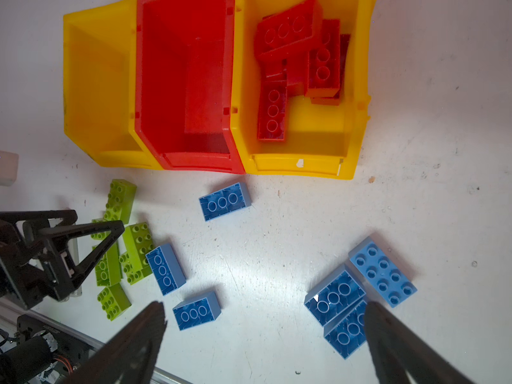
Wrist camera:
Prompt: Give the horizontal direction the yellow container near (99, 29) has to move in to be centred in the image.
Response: right

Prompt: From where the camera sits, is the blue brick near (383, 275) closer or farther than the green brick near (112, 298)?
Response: closer

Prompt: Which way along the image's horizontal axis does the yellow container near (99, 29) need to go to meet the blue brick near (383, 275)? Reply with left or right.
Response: right

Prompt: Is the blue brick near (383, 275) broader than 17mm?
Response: yep

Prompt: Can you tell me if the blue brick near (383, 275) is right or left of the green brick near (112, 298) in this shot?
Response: right

